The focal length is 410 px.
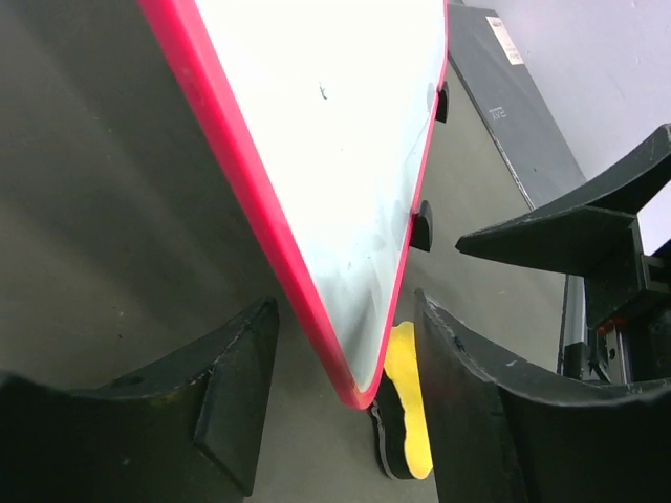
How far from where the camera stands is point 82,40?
0.553 ft

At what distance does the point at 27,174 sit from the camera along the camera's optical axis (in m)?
0.137

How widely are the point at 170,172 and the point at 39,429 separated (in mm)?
149

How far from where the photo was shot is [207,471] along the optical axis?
0.078 metres

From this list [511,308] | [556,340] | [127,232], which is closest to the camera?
[127,232]

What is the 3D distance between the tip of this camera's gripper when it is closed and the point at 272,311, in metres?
0.026

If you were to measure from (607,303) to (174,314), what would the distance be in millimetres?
215

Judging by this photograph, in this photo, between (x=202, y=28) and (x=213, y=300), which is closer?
(x=202, y=28)

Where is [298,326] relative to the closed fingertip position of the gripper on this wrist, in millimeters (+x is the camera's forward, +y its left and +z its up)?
(42, 21, -15)

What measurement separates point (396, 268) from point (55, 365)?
14.2 cm

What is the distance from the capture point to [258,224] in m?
0.091

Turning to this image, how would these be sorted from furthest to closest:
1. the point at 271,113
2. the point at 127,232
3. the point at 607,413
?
the point at 127,232
the point at 271,113
the point at 607,413

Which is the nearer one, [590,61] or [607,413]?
[607,413]

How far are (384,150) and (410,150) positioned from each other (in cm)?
5.6

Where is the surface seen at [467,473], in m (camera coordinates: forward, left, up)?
(0.082, -0.025, -0.044)

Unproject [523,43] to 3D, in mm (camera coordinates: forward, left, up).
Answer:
(636, -287, 328)

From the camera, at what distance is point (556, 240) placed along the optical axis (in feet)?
0.760

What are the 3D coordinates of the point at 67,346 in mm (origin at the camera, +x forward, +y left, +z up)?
(127, 86, -30)

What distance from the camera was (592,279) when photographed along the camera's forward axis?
24.0 centimetres

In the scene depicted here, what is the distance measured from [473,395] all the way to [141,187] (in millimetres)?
146

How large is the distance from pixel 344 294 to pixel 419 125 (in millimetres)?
165

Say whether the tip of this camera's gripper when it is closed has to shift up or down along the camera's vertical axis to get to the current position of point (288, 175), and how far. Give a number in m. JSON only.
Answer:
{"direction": "up", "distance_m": 0.037}

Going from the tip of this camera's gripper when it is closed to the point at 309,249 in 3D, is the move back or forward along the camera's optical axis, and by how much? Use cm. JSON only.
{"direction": "back", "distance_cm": 4.1}

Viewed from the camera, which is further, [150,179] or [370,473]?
[370,473]

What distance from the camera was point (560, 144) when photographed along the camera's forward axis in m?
0.616

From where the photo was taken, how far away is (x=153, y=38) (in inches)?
7.62

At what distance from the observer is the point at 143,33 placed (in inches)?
7.50
